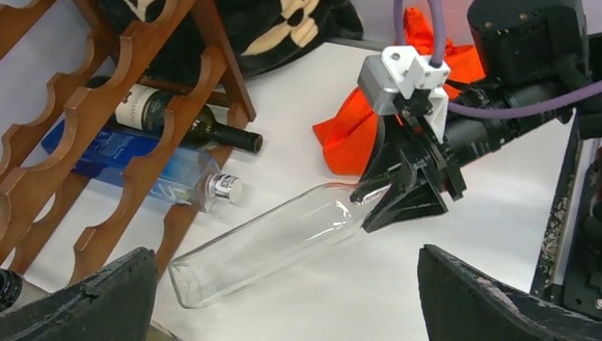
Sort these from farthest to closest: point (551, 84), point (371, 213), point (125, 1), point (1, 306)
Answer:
point (125, 1) > point (371, 213) > point (551, 84) > point (1, 306)

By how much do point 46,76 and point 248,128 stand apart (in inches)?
12.33

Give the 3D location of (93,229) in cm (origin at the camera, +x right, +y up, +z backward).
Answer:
(-21.9, -6.2, -46.5)

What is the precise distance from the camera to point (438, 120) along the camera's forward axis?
339 mm

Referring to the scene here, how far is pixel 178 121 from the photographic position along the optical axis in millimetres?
553

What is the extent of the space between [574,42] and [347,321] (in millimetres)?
356

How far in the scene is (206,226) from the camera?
2.037ft

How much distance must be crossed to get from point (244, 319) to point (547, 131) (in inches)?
18.55

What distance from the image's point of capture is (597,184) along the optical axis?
0.440 m

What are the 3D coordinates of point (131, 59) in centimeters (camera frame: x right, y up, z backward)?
(-17.4, 11.2, -46.0)

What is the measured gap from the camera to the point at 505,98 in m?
0.352

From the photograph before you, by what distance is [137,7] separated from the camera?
61.1 centimetres

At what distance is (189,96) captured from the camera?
57.9 centimetres

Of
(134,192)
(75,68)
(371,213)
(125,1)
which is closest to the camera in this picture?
(371,213)

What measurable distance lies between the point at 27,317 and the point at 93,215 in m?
0.637

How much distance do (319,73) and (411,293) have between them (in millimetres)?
394

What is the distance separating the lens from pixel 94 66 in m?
0.671

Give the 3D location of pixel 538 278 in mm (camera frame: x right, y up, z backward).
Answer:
(271, -123, -510)

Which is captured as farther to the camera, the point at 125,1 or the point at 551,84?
the point at 125,1

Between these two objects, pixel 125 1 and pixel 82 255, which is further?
pixel 125 1

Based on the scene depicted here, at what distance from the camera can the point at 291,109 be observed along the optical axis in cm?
71.7

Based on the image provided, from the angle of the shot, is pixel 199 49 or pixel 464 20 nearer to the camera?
pixel 199 49

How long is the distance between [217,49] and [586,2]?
0.506 meters
